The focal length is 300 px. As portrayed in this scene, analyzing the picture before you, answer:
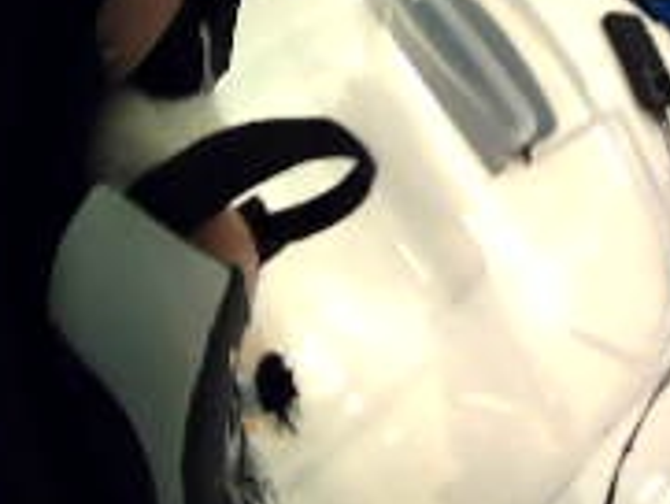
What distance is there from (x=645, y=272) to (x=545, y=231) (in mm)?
154

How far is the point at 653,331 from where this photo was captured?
0.687 feet

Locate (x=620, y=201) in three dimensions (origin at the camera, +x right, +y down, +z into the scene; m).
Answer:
(0.301, -0.053, 0.220)

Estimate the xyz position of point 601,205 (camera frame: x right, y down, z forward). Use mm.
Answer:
(272, -47, 226)

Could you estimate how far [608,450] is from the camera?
0.22 meters

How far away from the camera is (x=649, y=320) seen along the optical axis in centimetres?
21.1

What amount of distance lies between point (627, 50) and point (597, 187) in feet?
0.66

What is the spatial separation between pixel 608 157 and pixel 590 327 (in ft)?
0.66

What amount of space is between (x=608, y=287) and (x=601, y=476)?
0.913ft

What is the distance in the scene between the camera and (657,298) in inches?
8.18

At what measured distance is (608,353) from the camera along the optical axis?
22.4 cm

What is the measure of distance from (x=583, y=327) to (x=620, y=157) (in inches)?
8.28

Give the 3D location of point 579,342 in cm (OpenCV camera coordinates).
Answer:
(23.4, 10.5, 23.2)

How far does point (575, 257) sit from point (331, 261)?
0.787ft

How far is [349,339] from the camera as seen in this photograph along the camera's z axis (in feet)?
0.89

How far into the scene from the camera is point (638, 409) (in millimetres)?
215

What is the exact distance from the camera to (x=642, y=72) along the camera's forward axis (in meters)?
0.17

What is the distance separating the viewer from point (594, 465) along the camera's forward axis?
0.23 m
